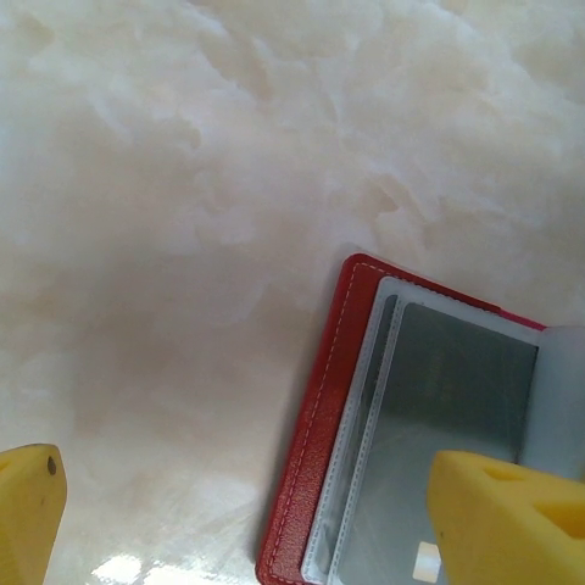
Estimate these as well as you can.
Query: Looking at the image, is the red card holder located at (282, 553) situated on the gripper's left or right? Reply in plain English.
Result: The side of the gripper that the red card holder located at (282, 553) is on is the right.
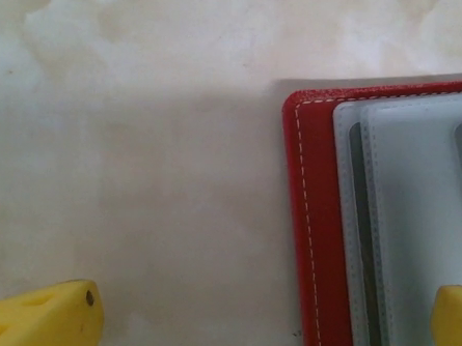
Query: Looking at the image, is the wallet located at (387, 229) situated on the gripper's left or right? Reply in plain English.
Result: The side of the gripper that the wallet located at (387, 229) is on is the right.
